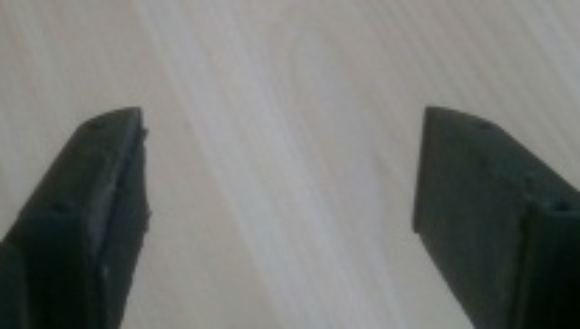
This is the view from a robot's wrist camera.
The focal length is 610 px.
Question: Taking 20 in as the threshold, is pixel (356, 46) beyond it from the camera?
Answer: no

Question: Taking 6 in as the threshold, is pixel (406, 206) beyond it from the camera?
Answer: yes

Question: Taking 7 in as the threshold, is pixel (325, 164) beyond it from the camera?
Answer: yes

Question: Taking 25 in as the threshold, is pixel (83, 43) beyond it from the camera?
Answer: no

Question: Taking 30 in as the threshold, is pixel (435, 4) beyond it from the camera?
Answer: no

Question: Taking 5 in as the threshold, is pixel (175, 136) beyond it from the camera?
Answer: yes

